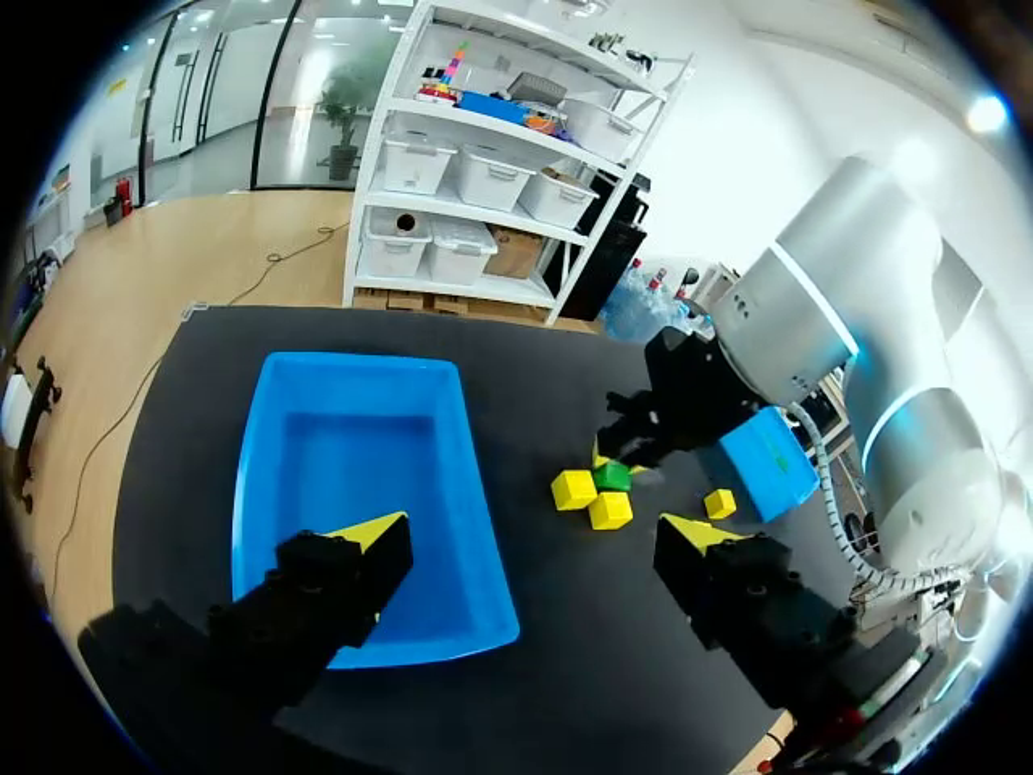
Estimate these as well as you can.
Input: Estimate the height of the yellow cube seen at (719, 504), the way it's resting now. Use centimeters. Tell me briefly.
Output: It's 3.1 centimetres tall.
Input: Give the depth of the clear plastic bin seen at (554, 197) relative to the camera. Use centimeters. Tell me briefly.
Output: That's 130.8 centimetres.
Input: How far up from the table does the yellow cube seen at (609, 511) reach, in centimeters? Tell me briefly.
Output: It's 3.0 centimetres tall.
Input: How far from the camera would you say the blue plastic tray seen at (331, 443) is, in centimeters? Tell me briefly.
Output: The depth is 26.6 centimetres.
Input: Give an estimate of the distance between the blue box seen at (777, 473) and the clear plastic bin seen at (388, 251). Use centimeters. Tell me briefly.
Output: About 149.4 centimetres.
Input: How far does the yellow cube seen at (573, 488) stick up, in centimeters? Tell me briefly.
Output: I'd say 2.8 centimetres.
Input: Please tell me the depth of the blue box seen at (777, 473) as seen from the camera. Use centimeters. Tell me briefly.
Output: I'd say 41.4 centimetres.
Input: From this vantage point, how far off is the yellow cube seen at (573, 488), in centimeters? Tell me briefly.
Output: About 31.3 centimetres from the camera.
